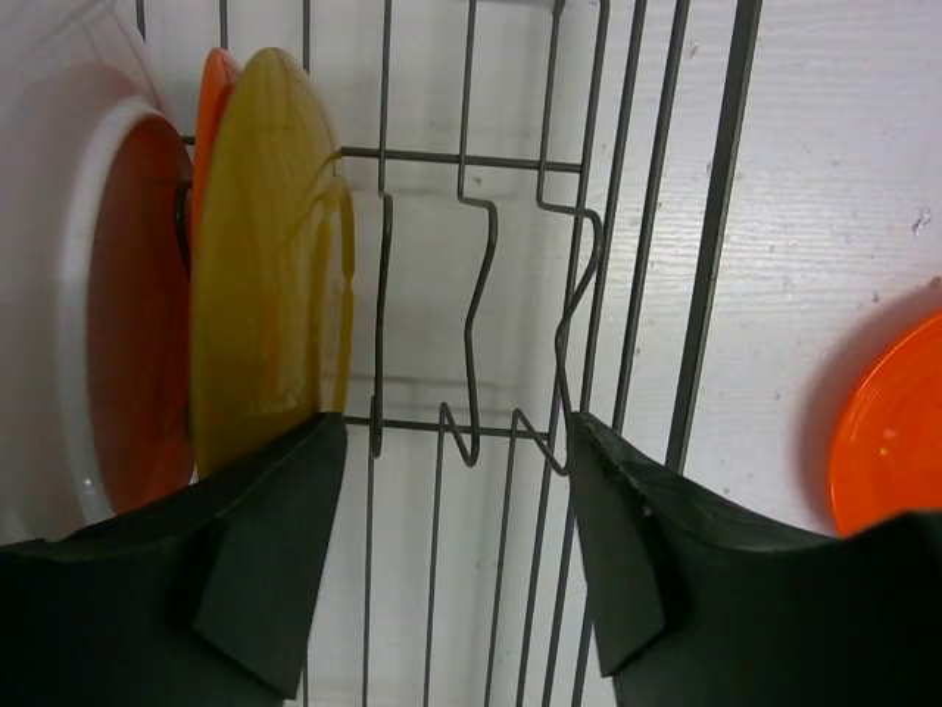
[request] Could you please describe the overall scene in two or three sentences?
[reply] A wire rack stands on a pale, glossy surface, with several dish-like items, including yellow, orange and white ones, upright on the left. Another bright orange round item is partly visible at the right edge. Two dark gripper fingers reach in from the bottom of the view.
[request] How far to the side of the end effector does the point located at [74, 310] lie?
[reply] left: 2.7 in
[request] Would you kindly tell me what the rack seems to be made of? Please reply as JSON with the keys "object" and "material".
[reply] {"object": "rack", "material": "metal wire"}
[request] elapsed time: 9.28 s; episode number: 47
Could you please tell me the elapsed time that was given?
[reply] 9.28 s
